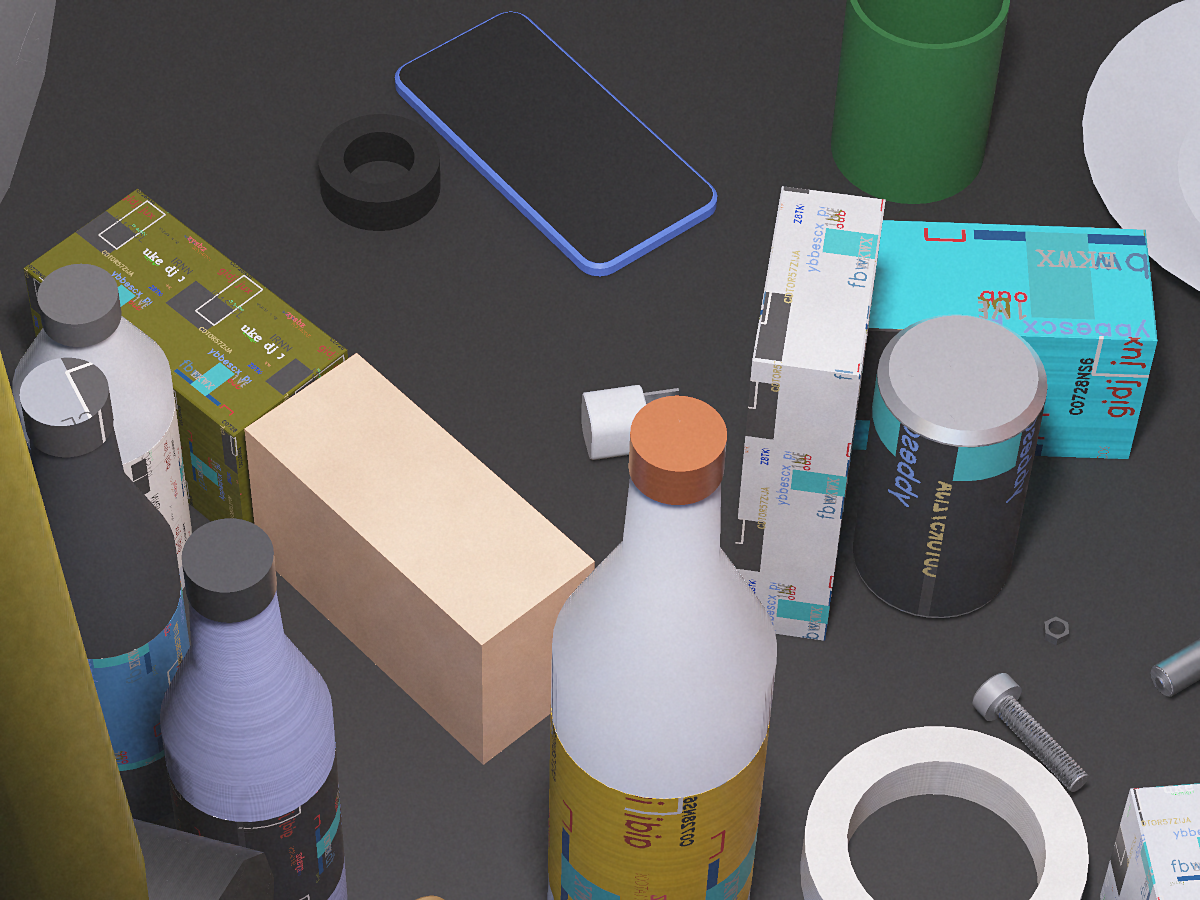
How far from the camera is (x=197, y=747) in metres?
1.10

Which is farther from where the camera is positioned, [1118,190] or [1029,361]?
[1118,190]

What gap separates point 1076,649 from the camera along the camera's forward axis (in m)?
1.31

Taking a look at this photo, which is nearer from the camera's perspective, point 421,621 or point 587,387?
point 421,621

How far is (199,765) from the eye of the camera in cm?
109.9

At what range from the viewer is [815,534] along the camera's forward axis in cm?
125.5

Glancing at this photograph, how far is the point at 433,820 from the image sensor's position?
4.114ft

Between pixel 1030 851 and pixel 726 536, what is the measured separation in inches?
7.49

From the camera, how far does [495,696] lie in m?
1.24

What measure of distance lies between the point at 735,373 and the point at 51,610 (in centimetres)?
64.3

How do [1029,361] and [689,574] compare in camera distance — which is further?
[1029,361]

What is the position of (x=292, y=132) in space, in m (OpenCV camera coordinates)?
(-0.142, -0.147, 1.481)

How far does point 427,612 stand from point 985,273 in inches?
11.12

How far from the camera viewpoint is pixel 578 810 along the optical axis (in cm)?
111.5

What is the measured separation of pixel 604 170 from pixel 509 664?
1.022ft

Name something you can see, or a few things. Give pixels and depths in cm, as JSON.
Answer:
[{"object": "bottle", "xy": [661, 688], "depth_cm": 104.9}]

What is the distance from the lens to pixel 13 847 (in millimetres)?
835

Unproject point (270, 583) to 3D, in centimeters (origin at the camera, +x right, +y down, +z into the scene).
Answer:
(-10.8, 4.4, 104.8)
